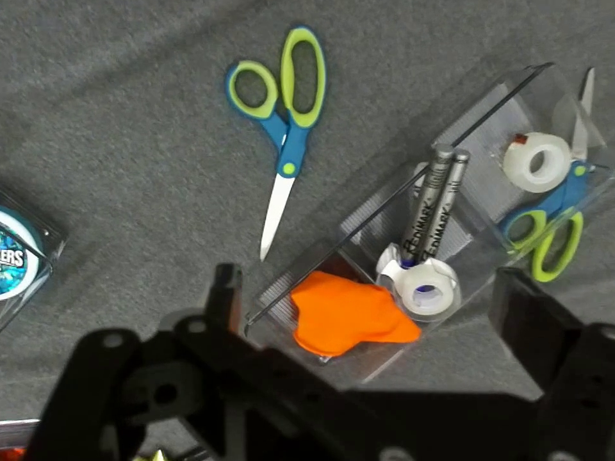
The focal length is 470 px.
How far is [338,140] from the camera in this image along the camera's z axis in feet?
1.395

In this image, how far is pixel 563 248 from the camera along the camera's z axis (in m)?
0.489

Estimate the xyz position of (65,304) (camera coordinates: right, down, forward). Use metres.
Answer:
(-0.227, 0.069, 0.429)

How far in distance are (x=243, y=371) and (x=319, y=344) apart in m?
0.329

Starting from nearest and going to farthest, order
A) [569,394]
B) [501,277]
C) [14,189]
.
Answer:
[569,394] → [501,277] → [14,189]

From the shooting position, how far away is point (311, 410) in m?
0.080

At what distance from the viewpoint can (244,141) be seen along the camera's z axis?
0.409 metres

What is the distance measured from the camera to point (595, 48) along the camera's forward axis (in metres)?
0.438

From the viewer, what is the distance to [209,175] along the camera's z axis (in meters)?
0.414

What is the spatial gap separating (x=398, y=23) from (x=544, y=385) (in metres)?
0.343

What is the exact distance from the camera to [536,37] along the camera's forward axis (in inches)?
16.72

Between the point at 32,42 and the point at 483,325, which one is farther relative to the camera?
the point at 483,325

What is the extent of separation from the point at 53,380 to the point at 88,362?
428 millimetres

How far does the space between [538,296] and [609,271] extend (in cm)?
47.2

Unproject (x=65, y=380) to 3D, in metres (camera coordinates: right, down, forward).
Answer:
(-0.049, 0.030, 0.092)

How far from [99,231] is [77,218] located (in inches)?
0.85

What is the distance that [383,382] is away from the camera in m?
0.524

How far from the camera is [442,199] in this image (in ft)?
1.263

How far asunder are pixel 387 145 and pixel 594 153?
19.2 centimetres

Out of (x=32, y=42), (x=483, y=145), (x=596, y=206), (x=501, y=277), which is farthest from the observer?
(x=596, y=206)

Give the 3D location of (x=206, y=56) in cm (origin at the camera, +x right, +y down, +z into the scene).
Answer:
(-8.2, -14.2, 37.9)

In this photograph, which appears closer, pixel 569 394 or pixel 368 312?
pixel 569 394

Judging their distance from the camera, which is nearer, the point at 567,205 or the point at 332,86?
the point at 332,86
